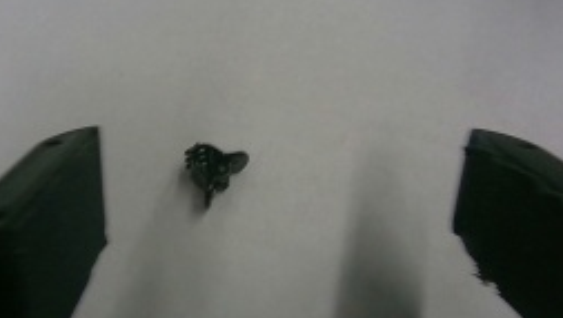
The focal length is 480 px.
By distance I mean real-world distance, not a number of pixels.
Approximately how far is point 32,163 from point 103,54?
0.074 meters

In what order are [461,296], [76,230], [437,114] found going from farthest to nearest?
[437,114] → [461,296] → [76,230]

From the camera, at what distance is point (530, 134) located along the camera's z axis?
144mm

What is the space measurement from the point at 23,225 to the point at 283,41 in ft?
0.350

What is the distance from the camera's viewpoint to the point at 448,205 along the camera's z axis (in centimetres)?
13.0

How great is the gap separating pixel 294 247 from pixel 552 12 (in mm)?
123

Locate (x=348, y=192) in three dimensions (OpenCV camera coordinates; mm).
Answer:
(17, 9, 129)

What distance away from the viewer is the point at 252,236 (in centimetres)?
12.0

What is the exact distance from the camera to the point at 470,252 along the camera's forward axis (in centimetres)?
9.5

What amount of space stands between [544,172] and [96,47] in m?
0.122

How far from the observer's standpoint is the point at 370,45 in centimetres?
15.4

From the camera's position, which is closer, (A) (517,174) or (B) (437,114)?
(A) (517,174)

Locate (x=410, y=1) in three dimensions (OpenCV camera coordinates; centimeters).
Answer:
(4.3, -5.3, 16.5)

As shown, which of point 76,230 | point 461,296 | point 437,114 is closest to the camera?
point 76,230

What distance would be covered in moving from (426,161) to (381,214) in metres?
0.021

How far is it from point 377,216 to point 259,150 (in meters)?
0.035

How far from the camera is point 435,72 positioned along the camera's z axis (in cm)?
15.1

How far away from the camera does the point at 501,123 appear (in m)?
0.145

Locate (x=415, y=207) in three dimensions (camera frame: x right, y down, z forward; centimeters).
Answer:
(3.4, 1.2, 12.9)

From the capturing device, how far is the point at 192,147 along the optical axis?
12.0 centimetres

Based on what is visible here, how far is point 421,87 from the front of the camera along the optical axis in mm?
148

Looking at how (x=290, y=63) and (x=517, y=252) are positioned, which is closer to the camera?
(x=517, y=252)

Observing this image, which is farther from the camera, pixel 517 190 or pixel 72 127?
pixel 72 127
